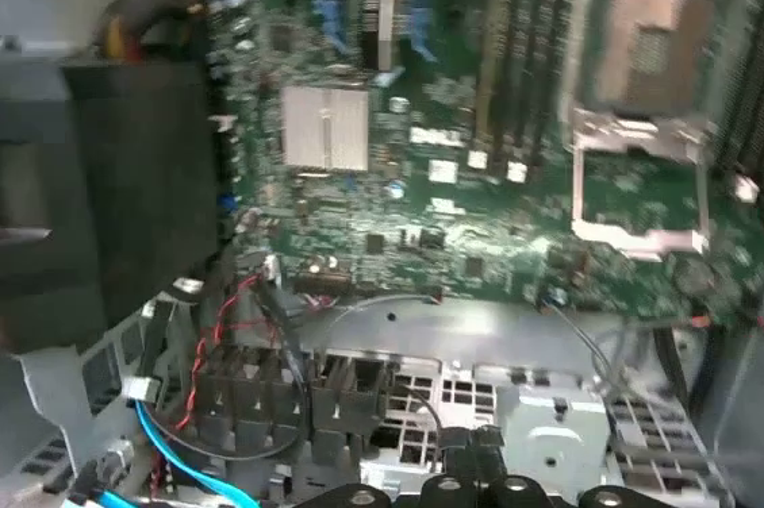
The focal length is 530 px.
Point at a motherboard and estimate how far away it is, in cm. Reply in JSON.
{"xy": [457, 123], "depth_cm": 27.6}
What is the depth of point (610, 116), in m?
0.265
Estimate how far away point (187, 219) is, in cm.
25.5
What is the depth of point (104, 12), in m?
0.210
